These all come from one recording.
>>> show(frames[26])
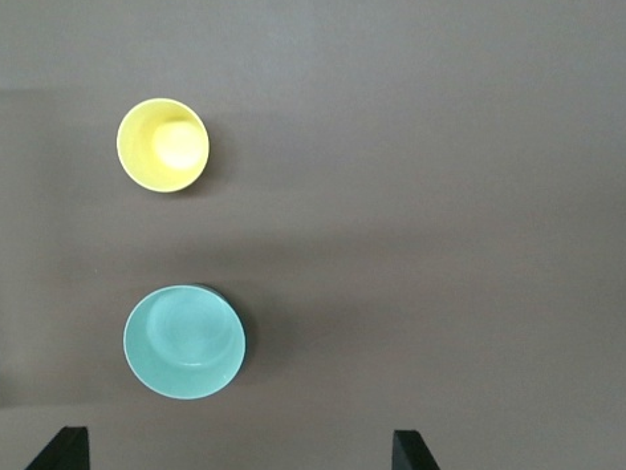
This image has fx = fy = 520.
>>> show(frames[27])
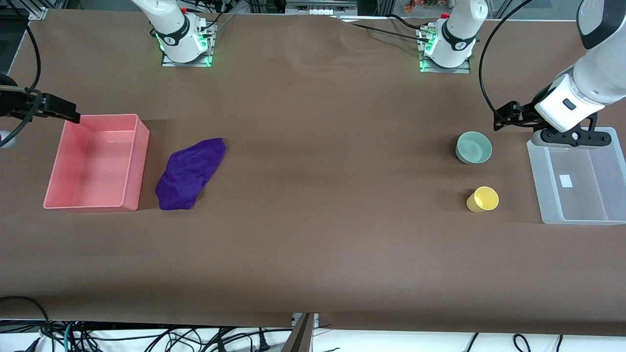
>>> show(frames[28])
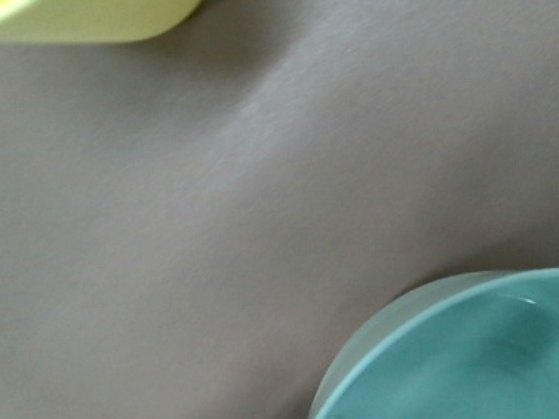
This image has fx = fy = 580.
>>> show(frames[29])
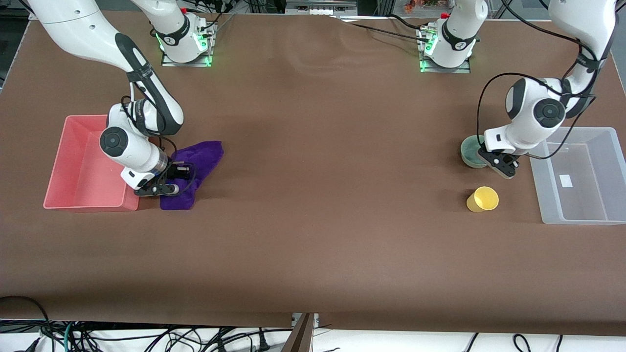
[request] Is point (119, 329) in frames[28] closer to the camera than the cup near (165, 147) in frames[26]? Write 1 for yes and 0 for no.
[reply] 1
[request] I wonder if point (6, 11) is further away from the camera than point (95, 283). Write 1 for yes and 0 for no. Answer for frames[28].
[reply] 0
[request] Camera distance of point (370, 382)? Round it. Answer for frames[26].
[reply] 57cm.
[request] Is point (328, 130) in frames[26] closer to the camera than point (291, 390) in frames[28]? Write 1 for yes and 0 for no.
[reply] 0
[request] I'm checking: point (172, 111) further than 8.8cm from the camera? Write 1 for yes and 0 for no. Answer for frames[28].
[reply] 1
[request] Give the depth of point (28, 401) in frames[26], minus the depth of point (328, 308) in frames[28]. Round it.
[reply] 37cm.
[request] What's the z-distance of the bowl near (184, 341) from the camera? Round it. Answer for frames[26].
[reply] 54cm.
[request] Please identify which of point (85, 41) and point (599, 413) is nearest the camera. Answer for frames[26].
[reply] Point (85, 41).
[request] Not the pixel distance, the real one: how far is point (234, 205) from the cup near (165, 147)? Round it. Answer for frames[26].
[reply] 9cm.
